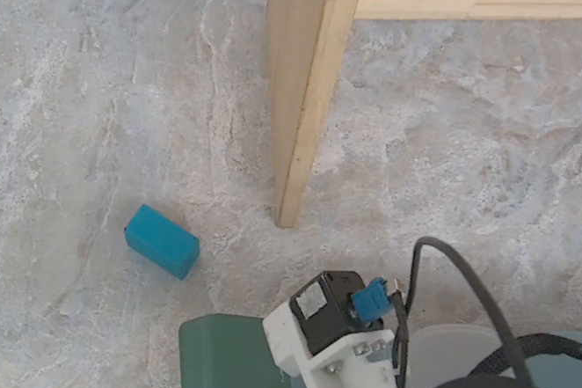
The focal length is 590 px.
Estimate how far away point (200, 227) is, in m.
0.443
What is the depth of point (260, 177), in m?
0.459
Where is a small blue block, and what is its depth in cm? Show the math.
Position in the image: (162, 240)
Edges: (131, 221), (194, 262)
Span in the image = √((194 − 131)² + (262 − 221)²) = 75 px
Real span ≈ 5.3 cm
Distance = focal length × real span / span in the image = 590 × 5.3 / 75 = 41.7 cm
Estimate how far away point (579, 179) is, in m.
0.459
